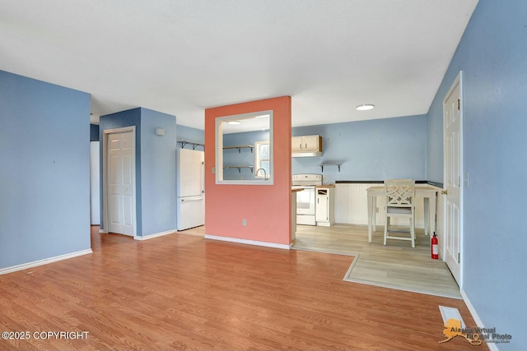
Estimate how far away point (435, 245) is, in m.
3.318
